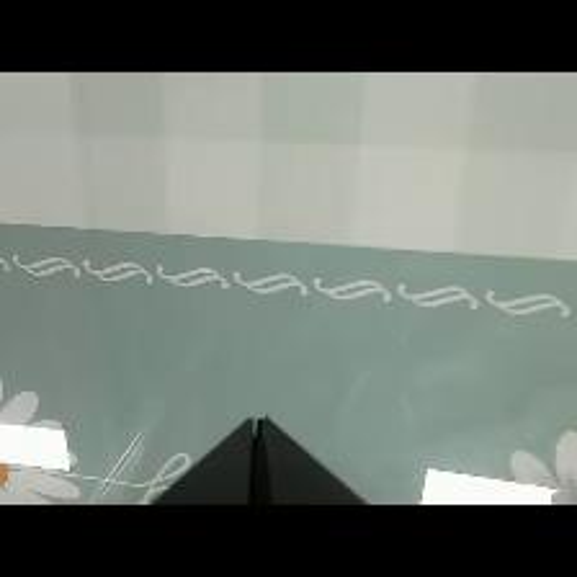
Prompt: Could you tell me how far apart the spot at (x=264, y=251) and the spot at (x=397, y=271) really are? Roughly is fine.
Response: The Euclidean distance from the spot at (x=264, y=251) to the spot at (x=397, y=271) measures 6 cm.

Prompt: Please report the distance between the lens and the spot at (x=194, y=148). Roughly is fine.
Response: The range from the camera to the spot at (x=194, y=148) is 25 cm.

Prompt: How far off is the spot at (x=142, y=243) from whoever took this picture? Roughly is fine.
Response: In camera coordinates, the spot at (x=142, y=243) has a depth of 28 cm.

